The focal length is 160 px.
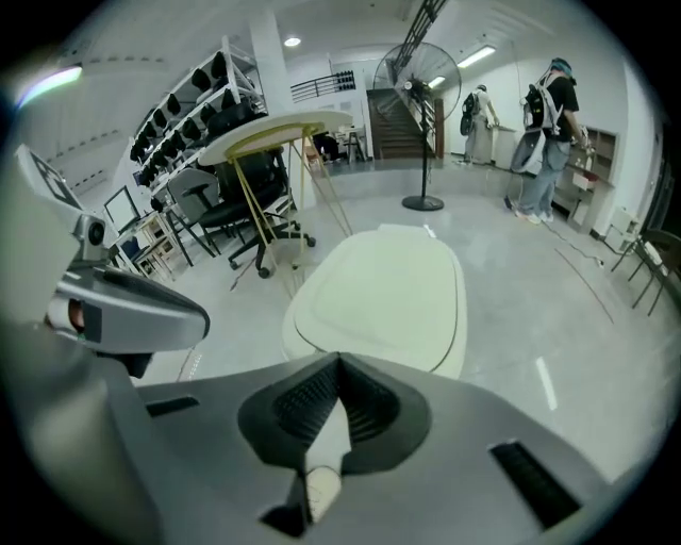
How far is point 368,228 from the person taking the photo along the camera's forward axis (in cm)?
119.3

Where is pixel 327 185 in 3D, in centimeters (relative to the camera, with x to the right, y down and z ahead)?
(-20.0, -105.5, 176.1)

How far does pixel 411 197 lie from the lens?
59.32 inches

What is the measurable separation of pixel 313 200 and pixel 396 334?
1.990 meters

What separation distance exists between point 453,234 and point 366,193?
1.182 metres

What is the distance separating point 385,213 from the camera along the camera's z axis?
1.366 metres

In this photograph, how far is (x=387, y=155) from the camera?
9.503ft

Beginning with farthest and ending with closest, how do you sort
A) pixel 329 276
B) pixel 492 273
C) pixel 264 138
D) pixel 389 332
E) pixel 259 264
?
pixel 259 264 > pixel 492 273 > pixel 264 138 > pixel 329 276 > pixel 389 332

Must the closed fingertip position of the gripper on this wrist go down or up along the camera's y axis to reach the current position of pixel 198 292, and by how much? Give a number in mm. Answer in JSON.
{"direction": "down", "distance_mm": 85}

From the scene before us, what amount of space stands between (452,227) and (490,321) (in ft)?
2.648

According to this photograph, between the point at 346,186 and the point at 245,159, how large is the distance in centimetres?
116.1

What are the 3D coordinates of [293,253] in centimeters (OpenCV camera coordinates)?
(-35.6, -14.3, 109.0)

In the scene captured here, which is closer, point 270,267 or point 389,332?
point 389,332

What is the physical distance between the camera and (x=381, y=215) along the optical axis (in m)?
1.341

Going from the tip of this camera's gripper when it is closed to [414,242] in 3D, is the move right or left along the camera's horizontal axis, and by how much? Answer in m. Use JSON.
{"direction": "right", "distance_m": 0.127}

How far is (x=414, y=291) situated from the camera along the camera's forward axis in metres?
0.189

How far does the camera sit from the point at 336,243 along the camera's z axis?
1.098 meters

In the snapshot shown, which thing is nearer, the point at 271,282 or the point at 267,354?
the point at 267,354

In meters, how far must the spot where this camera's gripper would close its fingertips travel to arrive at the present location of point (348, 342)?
0.053

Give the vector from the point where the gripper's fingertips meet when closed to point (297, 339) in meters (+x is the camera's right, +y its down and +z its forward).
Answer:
(-0.046, 0.020, 0.064)

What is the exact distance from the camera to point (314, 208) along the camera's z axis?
5.886 feet

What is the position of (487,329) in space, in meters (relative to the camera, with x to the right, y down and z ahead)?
(0.556, 0.213, 0.479)

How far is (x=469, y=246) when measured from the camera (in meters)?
0.853

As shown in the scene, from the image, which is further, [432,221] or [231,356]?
[432,221]

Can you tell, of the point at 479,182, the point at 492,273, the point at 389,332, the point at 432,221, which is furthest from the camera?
the point at 479,182

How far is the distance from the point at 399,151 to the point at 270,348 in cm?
405.2

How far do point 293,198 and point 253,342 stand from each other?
173.9 centimetres
